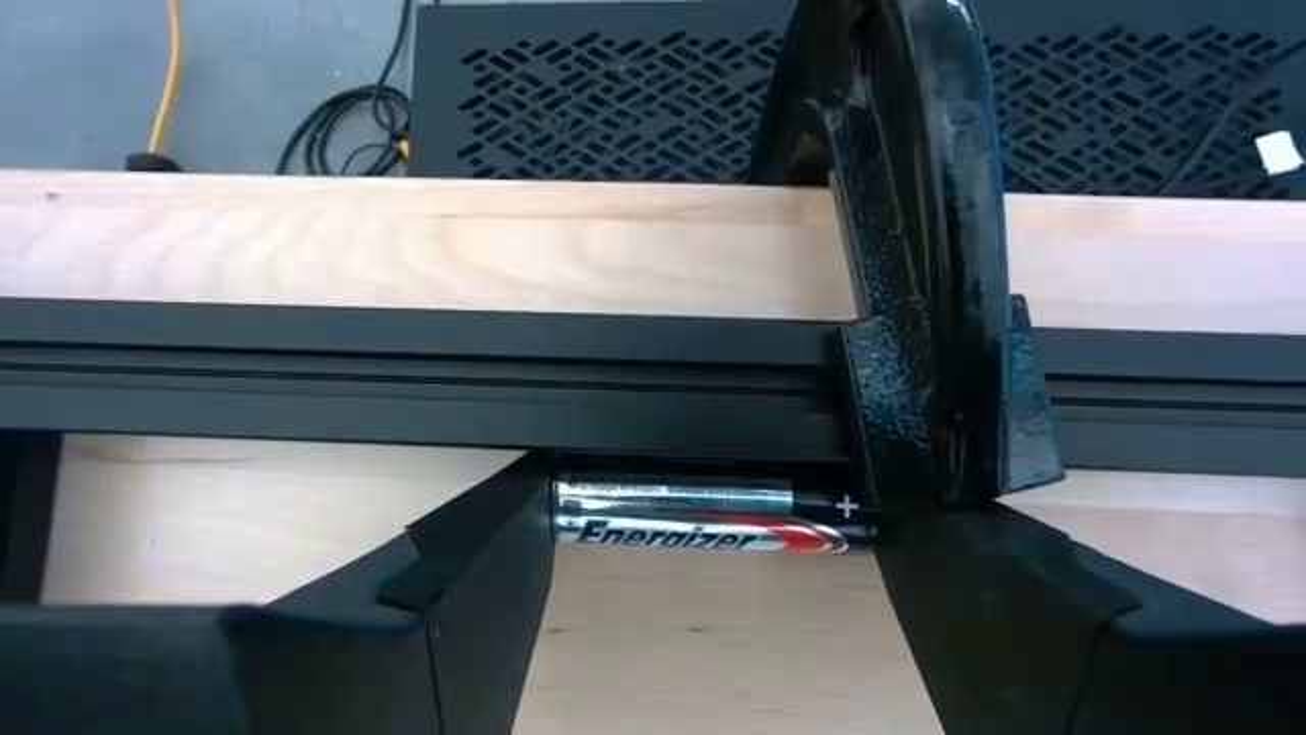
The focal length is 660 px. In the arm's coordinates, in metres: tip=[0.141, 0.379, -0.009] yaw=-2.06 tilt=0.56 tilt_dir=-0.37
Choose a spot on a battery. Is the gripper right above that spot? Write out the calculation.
Battery: at (705, 517)
Going straight down, the gripper lands at: (720, 488)
Error right in the picture ≈ -0.002 m
Error up in the picture ≈ -0.005 m
Picture right, in the arm's axes = (cos(yaw), sin(yaw)) = (cos(-2.06), sin(-2.06)) = (-0.470, -0.883)
Picture up, in the arm's axes = (-sin(yaw), cos(yaw)) = (0.883, -0.470)
Move = error right × picture right + error up × picture up = -0.002 × (-0.470, -0.883) + (-0.005) × (0.883, -0.470) = (-0.003, 0.004) m
New position = tip + move = (0.141, 0.379) + (-0.003, 0.004) = (0.138, 0.383) m
Distance to move = √((-0.003)² + 0.004²) = 0.005 m
Lined up (within 0.02 m)? 0.005 < 0.02, so yes
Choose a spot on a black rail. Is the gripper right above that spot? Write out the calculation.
Black rail: at (411, 378)
Going straight down, the gripper lands at: (720, 488)
Error right in the picture ≈ -0.038 m
Error up in the picture ≈ 0.012 m
Picture right, in the arm's axes = (cos(yaw), sin(yaw)) = (cos(-2.06), sin(-2.06)) = (-0.470, -0.883)
Picture up, in the arm's axes = (-sin(yaw), cos(yaw)) = (0.883, -0.470)
Move = error right × picture right + error up × picture up = -0.038 × (-0.470, -0.883) + 0.012 × (0.883, -0.470) = (0.028, 0.028) m
New position = tip + move = (0.141, 0.379) + (0.028, 0.028) = (0.169, 0.407) m
Distance to move = √(0.028² + 0.028²) = 0.040 m
Lined up (within 0.02 m)? 0.040 ≥ 0.02, so no
